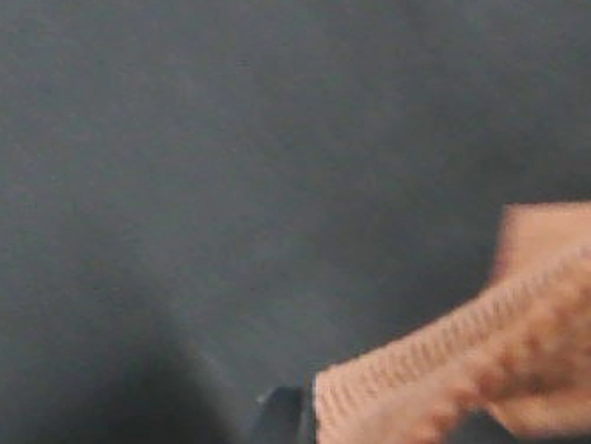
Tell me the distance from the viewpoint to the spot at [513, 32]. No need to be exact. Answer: 481mm
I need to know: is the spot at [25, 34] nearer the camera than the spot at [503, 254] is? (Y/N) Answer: N
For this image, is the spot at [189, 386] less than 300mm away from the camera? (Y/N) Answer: N
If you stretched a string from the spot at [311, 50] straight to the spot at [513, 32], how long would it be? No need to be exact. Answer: 114mm
